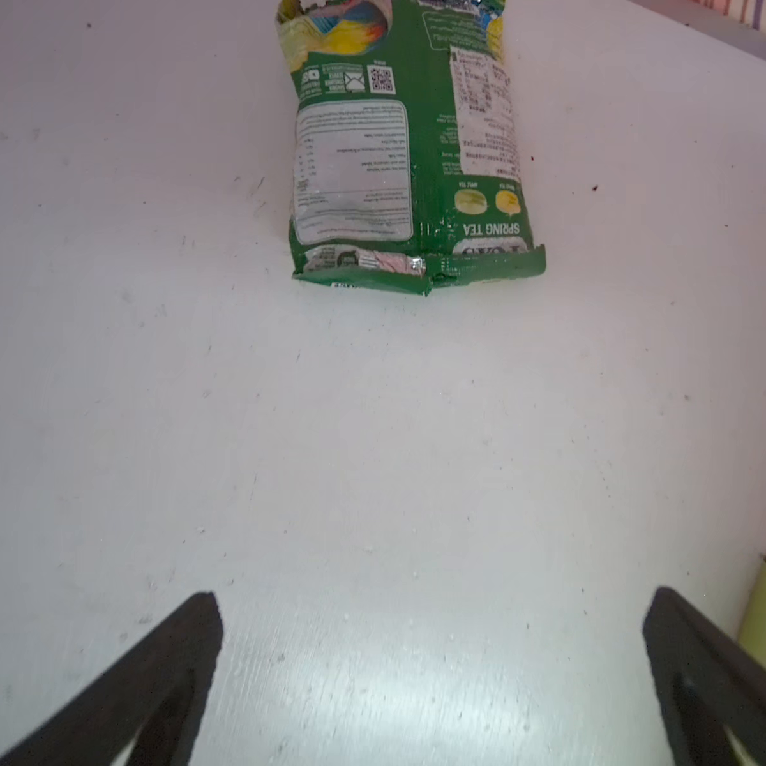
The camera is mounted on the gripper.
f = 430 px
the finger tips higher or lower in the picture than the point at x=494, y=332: lower
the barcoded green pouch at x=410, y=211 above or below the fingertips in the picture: above
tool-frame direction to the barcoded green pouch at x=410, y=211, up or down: up
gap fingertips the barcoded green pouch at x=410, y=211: 172 millimeters
